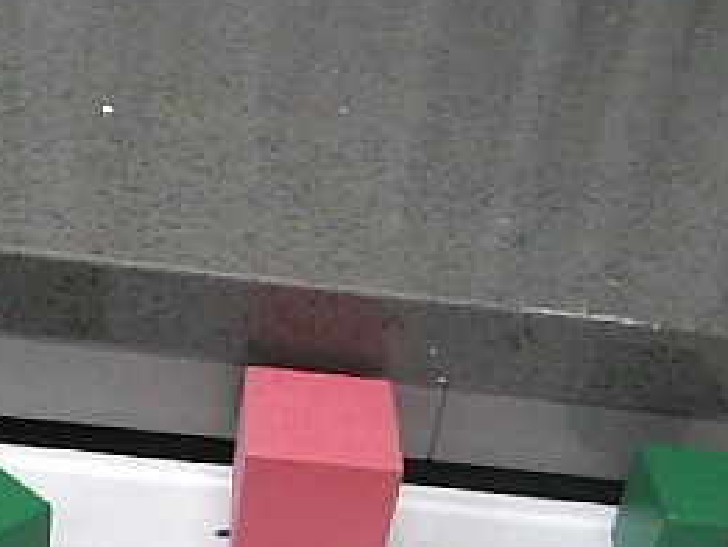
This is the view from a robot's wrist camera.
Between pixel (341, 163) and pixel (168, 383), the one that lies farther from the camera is pixel (341, 163).
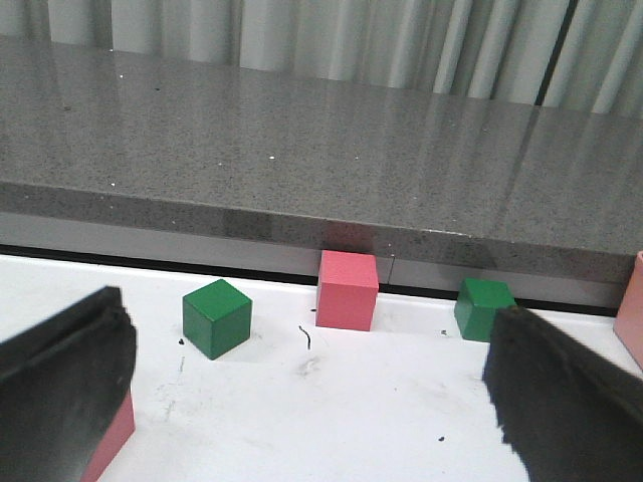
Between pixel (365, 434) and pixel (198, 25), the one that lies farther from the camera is pixel (198, 25).
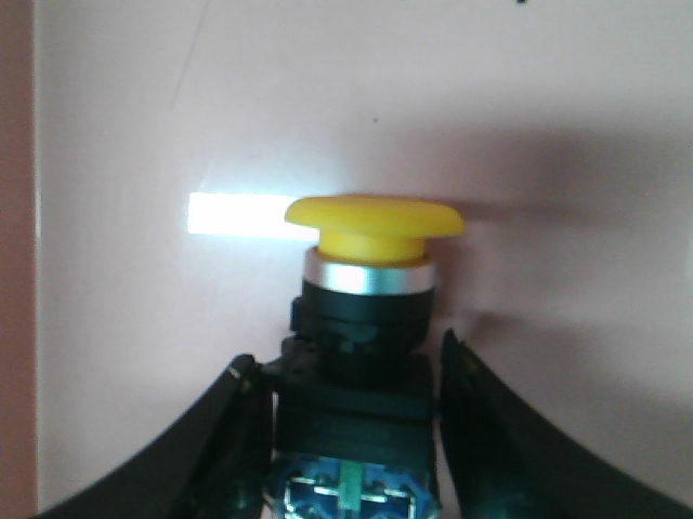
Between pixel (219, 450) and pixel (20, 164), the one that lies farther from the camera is pixel (20, 164).
